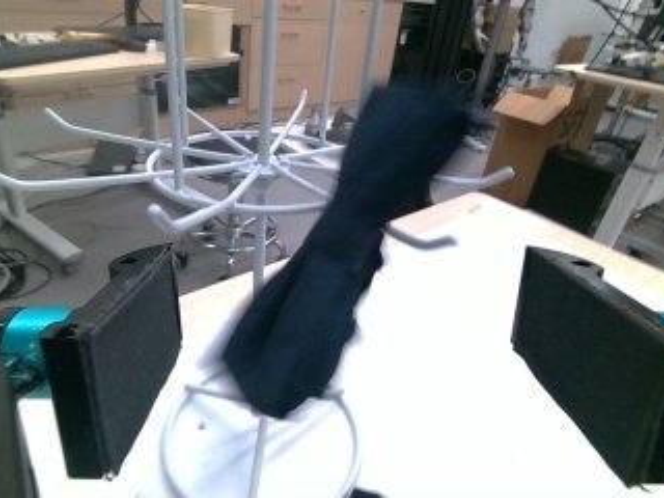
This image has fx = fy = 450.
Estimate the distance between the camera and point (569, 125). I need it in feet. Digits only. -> 7.1
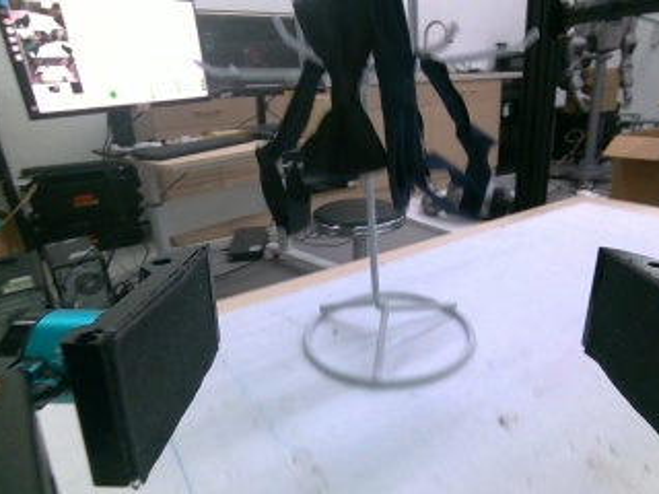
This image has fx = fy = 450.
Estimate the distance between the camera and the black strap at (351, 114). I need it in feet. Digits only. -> 0.8
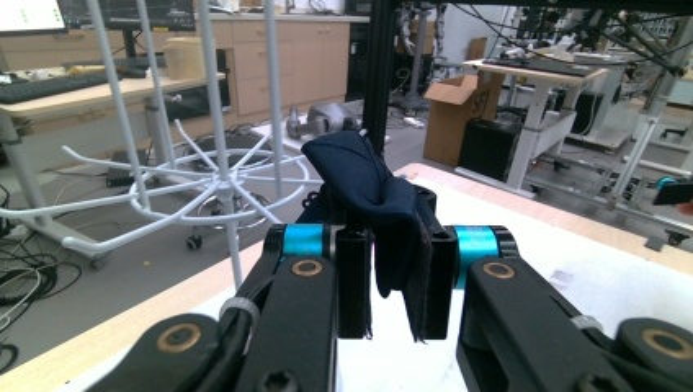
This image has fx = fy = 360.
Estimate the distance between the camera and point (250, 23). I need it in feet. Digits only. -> 8.6
